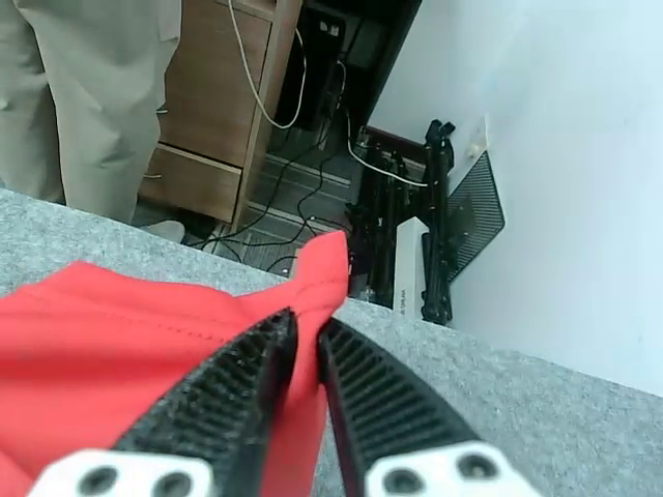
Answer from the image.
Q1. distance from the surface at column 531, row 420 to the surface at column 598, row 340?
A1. approx. 36 centimeters

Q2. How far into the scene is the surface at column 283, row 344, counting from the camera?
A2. approx. 12 centimeters

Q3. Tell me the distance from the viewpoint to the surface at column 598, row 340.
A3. approx. 64 centimeters

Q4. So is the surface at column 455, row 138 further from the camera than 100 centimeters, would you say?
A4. yes

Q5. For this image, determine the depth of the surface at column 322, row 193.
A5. approx. 133 centimeters

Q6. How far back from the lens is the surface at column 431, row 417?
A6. approx. 9 centimeters

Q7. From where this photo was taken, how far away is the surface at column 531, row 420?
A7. approx. 35 centimeters

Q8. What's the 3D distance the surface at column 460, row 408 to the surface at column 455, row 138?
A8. approx. 105 centimeters

